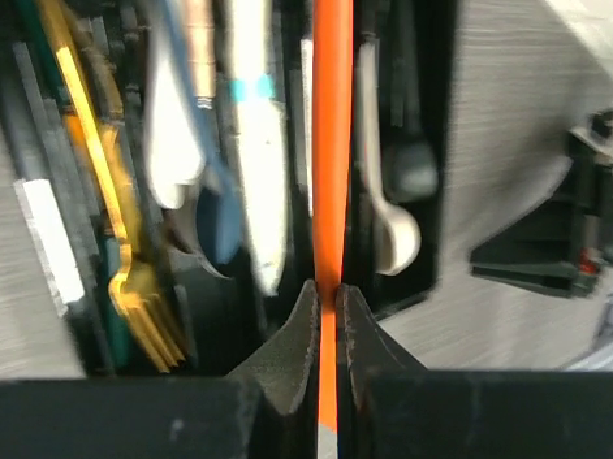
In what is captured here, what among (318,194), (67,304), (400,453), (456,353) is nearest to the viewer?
(400,453)

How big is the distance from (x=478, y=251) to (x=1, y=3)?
0.342 metres

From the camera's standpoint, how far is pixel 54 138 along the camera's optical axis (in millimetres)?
234

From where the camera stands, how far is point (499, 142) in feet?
1.329

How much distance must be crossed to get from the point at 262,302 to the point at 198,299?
4.6 cm

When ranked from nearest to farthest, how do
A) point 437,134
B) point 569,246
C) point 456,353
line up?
point 437,134
point 569,246
point 456,353

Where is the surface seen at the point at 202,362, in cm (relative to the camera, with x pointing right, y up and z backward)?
(-6.1, -7.8, -30.6)

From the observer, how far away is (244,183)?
28.8 cm

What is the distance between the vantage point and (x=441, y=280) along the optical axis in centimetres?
43.7

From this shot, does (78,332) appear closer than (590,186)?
Yes

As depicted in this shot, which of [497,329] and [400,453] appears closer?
[400,453]

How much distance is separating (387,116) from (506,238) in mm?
159

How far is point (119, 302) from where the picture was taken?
0.265m

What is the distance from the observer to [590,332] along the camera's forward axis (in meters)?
0.655

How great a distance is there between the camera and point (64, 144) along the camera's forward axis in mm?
237

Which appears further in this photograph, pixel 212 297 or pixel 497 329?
pixel 497 329

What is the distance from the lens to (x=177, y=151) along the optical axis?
24.2 cm

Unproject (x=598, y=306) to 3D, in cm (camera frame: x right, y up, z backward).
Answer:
(38.1, -10.0, -63.7)

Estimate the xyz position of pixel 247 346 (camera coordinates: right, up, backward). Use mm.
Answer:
(-37, -75, -332)

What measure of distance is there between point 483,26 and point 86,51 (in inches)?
10.19

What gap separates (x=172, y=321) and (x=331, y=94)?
213 millimetres

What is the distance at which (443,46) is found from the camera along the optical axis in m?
0.281

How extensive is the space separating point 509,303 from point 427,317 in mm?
122
